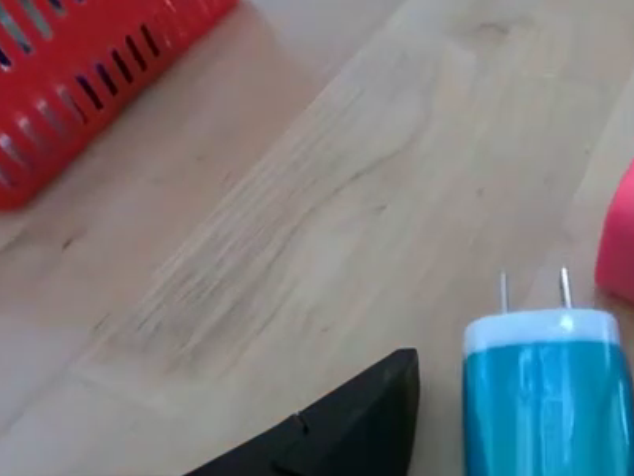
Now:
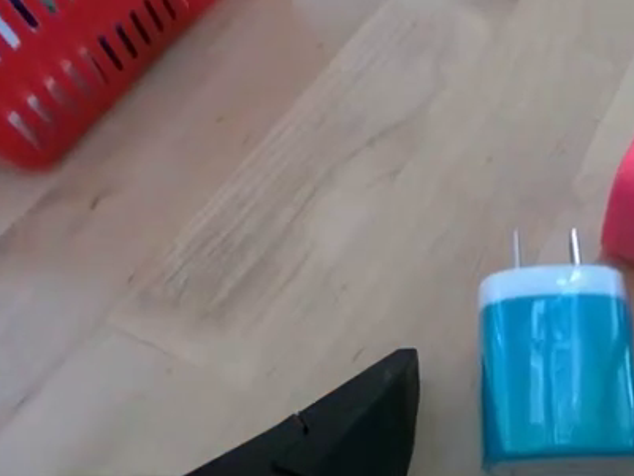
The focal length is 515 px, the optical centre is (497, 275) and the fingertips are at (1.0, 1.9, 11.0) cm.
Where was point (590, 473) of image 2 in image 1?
out of view
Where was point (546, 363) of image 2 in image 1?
[535, 419]
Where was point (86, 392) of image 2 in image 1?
[43, 447]
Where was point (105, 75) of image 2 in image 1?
[83, 114]
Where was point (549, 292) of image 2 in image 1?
[537, 340]
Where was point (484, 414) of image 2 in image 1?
out of view
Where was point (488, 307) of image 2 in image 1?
[474, 355]
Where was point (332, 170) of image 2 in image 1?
[314, 207]
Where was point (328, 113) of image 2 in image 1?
[313, 148]
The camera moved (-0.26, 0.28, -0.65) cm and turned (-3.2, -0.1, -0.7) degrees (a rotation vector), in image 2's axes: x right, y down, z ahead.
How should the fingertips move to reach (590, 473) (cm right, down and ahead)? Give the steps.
Same point in image 1: out of view, so can't triangulate
Estimated depth ≈ 9.4 cm
Right of the camera = (x − centre x) × depth ÷ focal length = (590 − 497) × 9.4 ÷ 515 = 1.7 cm
Down from the camera = (y − centre y) × depth ÷ focal length = (473 − 275) × 9.4 ÷ 515 = 3.6 cm
From the fingertips = (right, down, depth) − fingertips = (1.7, 3.6, 9.4) − (1.0, 1.9, 11.0) = (0.7, 1.7, -1.6) cm
If I closed now, would that point be between the fingertips? maybe
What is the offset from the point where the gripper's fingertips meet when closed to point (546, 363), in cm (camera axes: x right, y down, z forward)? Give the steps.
Same point in image 1: (535, 419)
Lens distortion: small
Corrected for the turn = (535, 419) rotated by (3.2, 0.1, 0.7) degrees = (534, 389)
Shift in y = 389 − 363 = 26 px
Pixels from centre = 389 − 275 = 114 px
Depth = (focal length × move down − pixels from centre × move ahead) ÷ shift = (515 × 0.28 − 114 × (-0.65)) ÷ 26 = (144.2 − (-74.1)) ÷ 26 = 218.3 ÷ 26 = 8.4 cm
Right of the camera = (x − centre x) × depth ÷ focal length = (546 − 497) × 8.4 ÷ 515 = 0.8 cm
Down from the camera = (y − centre y) × depth ÷ focal length = (363 − 275) × 8.4 ÷ 515 = 1.4 cm
From the fingertips = (right, down, depth) − fingertips = (0.8, 1.4, 8.4) − (1.0, 1.9, 11.0) = (-0.2, -0.5, -2.6) cm
If I closed now, would that point be between the fingertips? maybe
